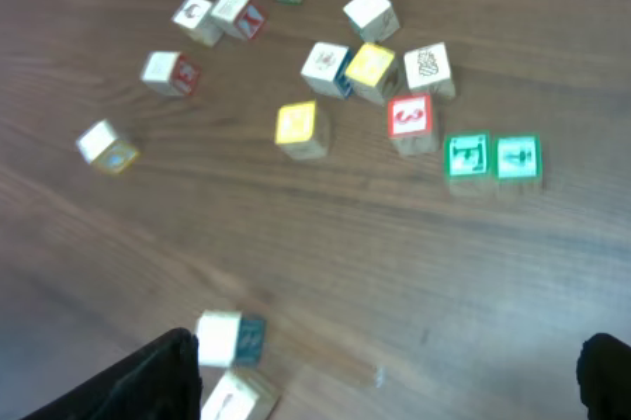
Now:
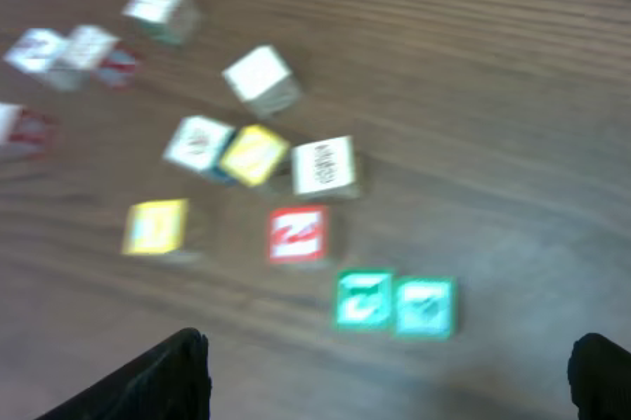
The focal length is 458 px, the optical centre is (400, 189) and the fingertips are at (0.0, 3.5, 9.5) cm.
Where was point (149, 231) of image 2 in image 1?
[290, 126]
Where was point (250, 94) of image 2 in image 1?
[362, 24]
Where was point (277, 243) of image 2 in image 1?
[395, 124]
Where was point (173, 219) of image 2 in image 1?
[307, 117]
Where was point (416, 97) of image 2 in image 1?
[495, 19]
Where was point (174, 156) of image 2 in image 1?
[308, 73]
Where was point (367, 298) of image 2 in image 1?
[471, 154]
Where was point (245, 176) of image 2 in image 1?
[364, 81]
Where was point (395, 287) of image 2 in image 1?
[493, 142]
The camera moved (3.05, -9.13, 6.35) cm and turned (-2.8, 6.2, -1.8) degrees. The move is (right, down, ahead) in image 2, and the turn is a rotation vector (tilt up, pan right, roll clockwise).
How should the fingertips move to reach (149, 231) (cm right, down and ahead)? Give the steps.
In image 1: (290, 126)
Lens distortion: small
Corrected for the turn = (290, 126) rotated by (2.8, -6.2, 1.8) degrees = (237, 96)
Disparity in y = 96 − 231 = -135 px
Pixels from centre = 96 − 189 = -93 px
Depth = (focal length × move down − pixels from centre × move ahead) / disparity = (458 × (-9.13) − (-93) × 6.35) / (-135) = (-4181.54 − (-590.55)) / (-135) = -3590.99 / (-135) = 26.6 cm
Right of the camera = (x − centre x) × depth / focal length = (149 − 400) × 26.6 / 458 = -14.6 cm
Down from the camera = (y − centre y) × depth / focal length = (231 − 189) × 26.6 / 458 = 2.4 cm
From the fingertips = (right, down, depth) − fingertips = (-14.6, 2.4, 26.6) − (0.0, 3.5, 9.5) = (-14.6, -1.1, 17.1) cm
Is that point where the fingertips would close? no
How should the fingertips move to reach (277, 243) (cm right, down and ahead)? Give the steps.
In image 1: (395, 124)
Lens distortion: small
Corrected for the turn = (395, 124) rotated by (2.8, -6.2, 1.8) degrees = (347, 100)
Disparity in y = 100 − 243 = -143 px
Pixels from centre = 100 − 189 = -89 px
Depth = (focal length × move down − pixels from centre × move ahead) / disparity = (458 × (-9.13) − (-89) × 6.35) / (-143) = (-4181.54 − (-565.15)) / (-143) = -3616.39 / (-143) = 25.3 cm
Right of the camera = (x − centre x) × depth / focal length = (277 − 400) × 25.3 / 458 = -6.8 cm
Down from the camera = (y − centre y) × depth / focal length = (243 − 189) × 25.3 / 458 = 3.0 cm
From the fingertips = (right, down, depth) − fingertips = (-6.8, 3.0, 25.3) − (0.0, 3.5, 9.5) = (-6.8, -0.5, 15.8) cm
Is that point where the fingertips would close? no
